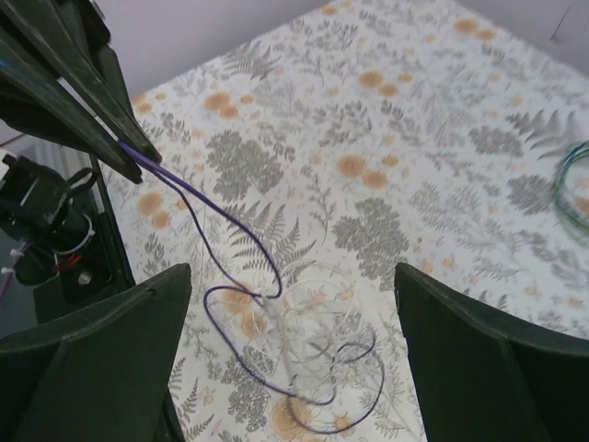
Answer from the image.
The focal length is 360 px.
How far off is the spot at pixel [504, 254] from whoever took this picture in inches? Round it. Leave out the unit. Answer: 16
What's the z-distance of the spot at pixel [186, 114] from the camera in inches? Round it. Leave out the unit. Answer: 25
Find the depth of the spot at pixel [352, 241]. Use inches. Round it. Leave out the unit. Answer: 18
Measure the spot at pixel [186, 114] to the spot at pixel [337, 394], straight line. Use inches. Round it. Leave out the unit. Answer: 20
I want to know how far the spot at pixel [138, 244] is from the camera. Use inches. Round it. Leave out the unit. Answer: 20
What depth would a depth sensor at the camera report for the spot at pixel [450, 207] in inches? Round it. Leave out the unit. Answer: 18
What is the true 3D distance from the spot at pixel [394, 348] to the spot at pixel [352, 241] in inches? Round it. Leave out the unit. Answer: 5
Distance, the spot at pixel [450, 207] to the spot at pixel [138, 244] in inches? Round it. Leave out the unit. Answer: 17
